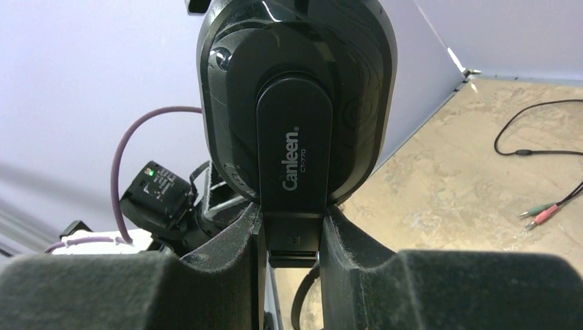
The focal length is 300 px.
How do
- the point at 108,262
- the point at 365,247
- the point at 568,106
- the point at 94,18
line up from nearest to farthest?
the point at 108,262 < the point at 365,247 < the point at 568,106 < the point at 94,18

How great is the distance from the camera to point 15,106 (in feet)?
1.97

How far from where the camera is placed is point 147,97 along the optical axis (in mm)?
654

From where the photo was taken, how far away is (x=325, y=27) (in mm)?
89

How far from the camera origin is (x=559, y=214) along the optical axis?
1.277 feet

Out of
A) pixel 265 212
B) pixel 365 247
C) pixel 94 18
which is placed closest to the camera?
pixel 365 247

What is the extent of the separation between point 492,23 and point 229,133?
2.207ft

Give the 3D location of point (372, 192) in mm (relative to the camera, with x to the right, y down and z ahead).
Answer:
(181, 53, 714)

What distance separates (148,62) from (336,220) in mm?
666

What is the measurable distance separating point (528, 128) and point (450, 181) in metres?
0.15

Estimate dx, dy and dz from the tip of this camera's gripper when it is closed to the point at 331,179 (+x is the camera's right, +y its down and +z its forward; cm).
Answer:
(1.5, -1.1, -3.7)

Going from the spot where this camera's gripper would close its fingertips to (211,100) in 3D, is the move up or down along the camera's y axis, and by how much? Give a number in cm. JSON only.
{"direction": "up", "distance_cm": 3.8}

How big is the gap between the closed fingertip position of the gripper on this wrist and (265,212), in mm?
37

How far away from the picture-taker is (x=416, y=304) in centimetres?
3.4

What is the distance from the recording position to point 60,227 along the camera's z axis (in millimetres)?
698

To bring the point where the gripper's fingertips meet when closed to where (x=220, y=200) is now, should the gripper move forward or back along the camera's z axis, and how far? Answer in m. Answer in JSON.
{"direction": "forward", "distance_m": 0.087}

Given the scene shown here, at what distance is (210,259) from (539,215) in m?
0.48

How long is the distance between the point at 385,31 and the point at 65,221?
84.9 cm

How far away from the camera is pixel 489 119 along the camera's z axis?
0.59 meters

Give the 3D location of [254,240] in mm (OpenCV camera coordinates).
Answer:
(-13, 21, 90)

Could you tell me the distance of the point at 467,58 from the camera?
727mm

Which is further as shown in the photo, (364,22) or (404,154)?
(404,154)

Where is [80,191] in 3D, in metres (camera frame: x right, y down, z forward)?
(-0.499, 0.050, 0.681)

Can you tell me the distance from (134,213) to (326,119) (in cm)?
28.3

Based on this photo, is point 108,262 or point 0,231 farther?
point 0,231

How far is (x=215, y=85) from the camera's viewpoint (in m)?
0.10
